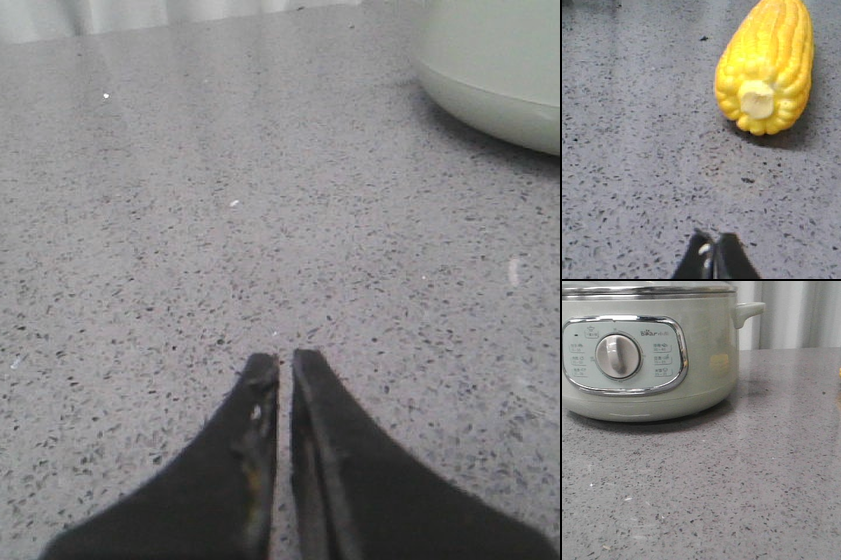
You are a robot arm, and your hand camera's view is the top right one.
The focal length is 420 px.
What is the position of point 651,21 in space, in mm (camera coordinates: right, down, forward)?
(-39, -92, 337)

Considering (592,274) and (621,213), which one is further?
(621,213)

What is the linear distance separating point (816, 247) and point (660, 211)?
67mm

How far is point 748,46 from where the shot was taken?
0.220 meters

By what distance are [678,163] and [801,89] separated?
0.074 m

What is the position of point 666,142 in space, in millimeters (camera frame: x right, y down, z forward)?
(-18, 2, 216)

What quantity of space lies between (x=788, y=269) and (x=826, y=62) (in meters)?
0.208

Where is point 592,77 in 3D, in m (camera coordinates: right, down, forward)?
(-0.065, -0.037, 0.256)

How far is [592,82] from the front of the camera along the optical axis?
252 mm

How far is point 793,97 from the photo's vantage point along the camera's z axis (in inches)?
8.42

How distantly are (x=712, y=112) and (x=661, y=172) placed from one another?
0.063 meters

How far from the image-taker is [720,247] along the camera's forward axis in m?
0.104

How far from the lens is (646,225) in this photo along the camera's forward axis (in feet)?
0.563

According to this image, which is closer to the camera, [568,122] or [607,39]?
[568,122]

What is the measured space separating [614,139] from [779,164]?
84 millimetres

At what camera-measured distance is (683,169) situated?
202 millimetres

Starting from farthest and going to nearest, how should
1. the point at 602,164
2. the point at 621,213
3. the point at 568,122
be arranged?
the point at 568,122 > the point at 602,164 > the point at 621,213

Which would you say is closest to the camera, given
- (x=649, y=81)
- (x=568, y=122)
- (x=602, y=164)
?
(x=602, y=164)

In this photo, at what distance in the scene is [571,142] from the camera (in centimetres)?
20.6

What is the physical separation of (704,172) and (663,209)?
0.103 feet

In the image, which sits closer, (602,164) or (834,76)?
(602,164)

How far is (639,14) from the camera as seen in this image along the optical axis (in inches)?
13.61

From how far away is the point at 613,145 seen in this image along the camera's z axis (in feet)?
0.683
